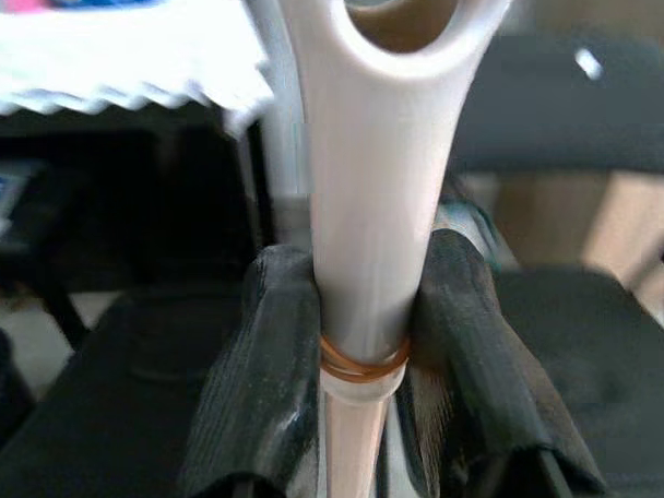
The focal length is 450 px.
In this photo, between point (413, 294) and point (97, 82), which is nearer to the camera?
point (413, 294)

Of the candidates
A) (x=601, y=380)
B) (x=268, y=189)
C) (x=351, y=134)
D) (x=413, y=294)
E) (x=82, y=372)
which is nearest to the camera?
(x=351, y=134)

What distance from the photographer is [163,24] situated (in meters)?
0.58

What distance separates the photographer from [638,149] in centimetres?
57.1

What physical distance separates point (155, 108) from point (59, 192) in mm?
321

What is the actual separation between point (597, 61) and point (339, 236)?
63.0 cm

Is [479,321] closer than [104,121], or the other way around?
[479,321]

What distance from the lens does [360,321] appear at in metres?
0.08

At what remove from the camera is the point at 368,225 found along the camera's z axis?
0.07 metres

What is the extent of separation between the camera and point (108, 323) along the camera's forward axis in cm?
87.0

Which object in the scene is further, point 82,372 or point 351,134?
point 82,372

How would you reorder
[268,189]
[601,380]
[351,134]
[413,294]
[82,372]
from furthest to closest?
[268,189] > [82,372] > [601,380] > [413,294] > [351,134]

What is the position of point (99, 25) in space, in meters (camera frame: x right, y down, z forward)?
(-0.305, -0.294, 0.577)

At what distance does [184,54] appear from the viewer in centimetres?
58.9

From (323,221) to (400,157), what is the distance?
0.057 ft

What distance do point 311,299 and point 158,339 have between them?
84.5cm

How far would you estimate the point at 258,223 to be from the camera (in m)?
0.90

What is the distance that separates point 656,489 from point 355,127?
56.2 cm

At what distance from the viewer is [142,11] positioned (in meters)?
0.61

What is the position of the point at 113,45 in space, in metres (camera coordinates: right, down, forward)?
(-0.291, -0.270, 0.584)

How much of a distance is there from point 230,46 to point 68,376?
0.63m

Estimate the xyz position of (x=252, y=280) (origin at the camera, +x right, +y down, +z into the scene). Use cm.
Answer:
(-1.4, 0.6, 8.0)

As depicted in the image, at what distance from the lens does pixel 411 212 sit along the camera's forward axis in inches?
2.75
